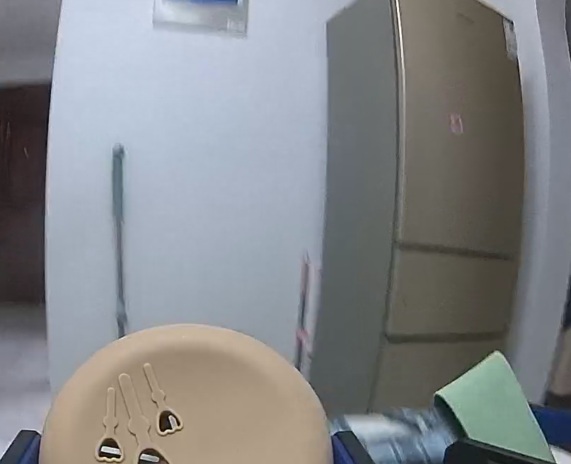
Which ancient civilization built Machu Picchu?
The Inca

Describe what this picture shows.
A blurry indoor view shows a tall brownish fridge by a pale wall, with a rounded beige object with utensil-shaped cutouts and a light green piece close to the camera.

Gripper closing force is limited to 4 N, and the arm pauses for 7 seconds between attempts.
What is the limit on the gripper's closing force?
4 N

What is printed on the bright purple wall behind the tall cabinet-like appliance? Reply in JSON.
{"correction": "The wall is not bright purple; it is a pale bluish white."}

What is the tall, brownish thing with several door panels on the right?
A fridge

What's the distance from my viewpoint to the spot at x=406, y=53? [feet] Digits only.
3.6

